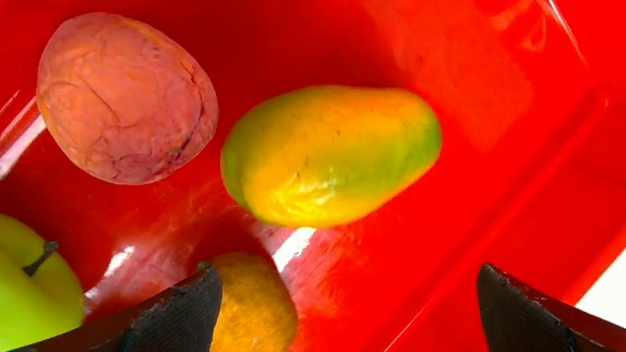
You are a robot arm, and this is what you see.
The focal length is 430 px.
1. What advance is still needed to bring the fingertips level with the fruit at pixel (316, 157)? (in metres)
0.049 metres more.
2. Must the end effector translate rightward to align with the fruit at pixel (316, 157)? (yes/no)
No.
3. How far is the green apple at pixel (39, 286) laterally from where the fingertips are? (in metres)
It's 0.127 metres left.
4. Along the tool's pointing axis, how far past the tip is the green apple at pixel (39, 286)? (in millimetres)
About 8 millimetres, forward only.
